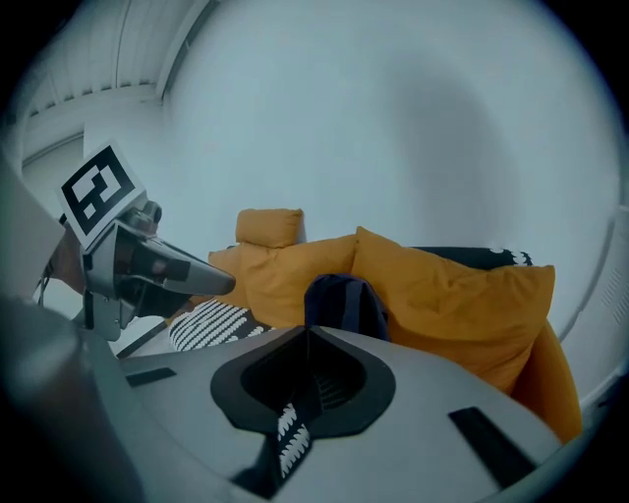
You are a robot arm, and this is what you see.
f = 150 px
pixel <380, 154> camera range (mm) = 390
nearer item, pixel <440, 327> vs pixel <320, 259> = pixel <440, 327>
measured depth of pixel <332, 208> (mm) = 549
